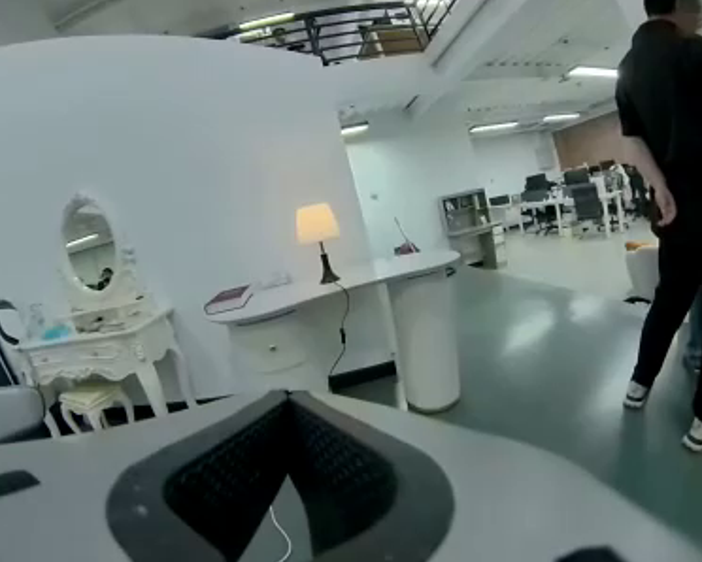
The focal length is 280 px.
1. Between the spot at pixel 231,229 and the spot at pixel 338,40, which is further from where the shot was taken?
the spot at pixel 338,40
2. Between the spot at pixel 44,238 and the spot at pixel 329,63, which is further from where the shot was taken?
the spot at pixel 329,63
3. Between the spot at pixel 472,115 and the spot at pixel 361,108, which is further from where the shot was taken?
the spot at pixel 472,115
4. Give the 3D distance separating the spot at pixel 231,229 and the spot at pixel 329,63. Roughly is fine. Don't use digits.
two hundred eighty centimetres
